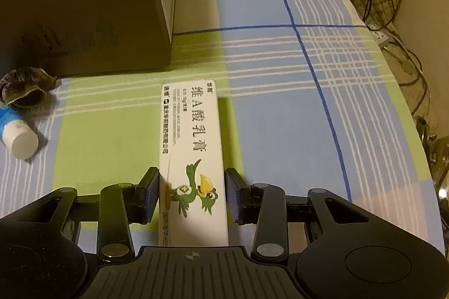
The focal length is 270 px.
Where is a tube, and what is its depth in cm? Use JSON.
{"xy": [5, 121], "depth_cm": 19.1}
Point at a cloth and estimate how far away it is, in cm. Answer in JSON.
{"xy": [25, 85], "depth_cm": 19.7}
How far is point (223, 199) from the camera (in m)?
0.126
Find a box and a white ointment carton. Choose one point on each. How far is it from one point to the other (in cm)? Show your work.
Box: pixel (51, 7), depth ≈ 15.8 cm
White ointment carton: pixel (193, 155), depth ≈ 14.1 cm
Difference in the image plane ≈ 14.0 cm
Depth difference = 15.8 - 14.1 = 1.7 cm
Total distance = √(difference in the image plane² + depth difference²) = √(14.0² + 1.7²) = 14.1 cm
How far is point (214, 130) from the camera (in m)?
0.147
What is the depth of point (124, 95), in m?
0.220
